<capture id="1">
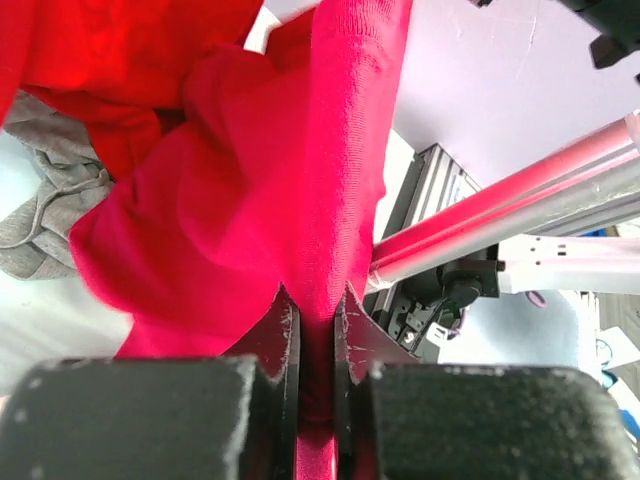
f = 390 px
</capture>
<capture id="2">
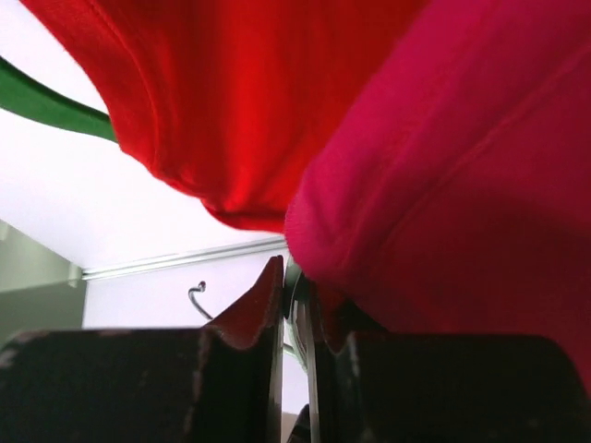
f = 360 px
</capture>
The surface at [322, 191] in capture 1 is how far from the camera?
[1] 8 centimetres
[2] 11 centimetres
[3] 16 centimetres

2

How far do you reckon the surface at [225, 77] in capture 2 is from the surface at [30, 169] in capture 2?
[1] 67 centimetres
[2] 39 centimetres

1

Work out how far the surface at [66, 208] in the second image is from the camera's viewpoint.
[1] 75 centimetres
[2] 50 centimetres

1

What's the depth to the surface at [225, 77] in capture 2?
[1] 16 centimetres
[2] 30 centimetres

1

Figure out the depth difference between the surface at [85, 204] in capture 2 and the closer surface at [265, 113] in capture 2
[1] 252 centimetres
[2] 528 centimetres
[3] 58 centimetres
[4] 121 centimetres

3

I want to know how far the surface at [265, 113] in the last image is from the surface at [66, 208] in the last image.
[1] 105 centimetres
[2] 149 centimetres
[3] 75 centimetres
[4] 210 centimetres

3

